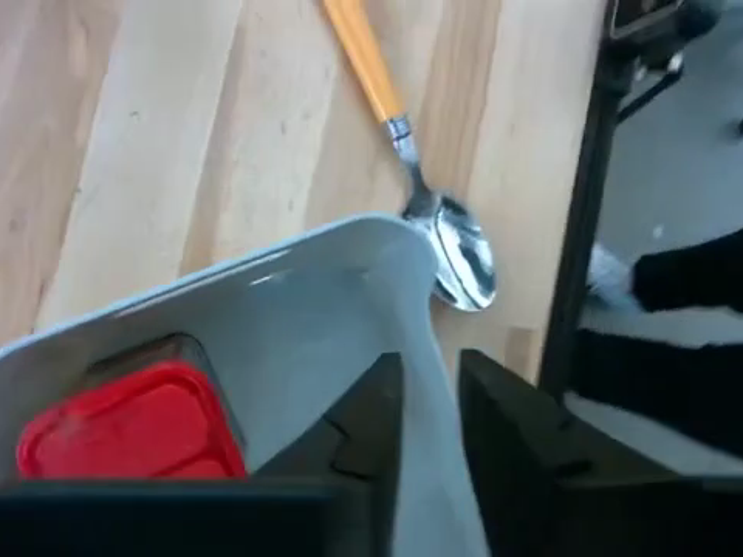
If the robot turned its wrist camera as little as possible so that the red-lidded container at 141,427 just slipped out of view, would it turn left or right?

right

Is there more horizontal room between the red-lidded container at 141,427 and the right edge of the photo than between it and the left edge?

yes

